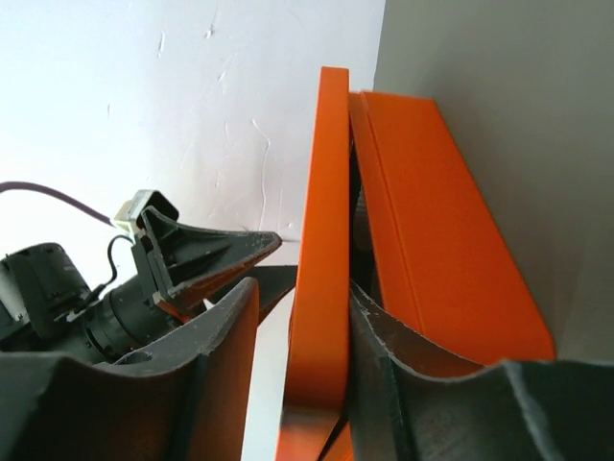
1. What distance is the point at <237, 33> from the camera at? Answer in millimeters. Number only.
451
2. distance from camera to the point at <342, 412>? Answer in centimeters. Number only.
10.4
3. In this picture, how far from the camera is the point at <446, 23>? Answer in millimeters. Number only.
240
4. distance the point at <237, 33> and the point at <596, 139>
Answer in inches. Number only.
17.0
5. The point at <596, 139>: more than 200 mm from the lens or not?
no
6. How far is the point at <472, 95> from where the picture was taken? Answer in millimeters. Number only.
201
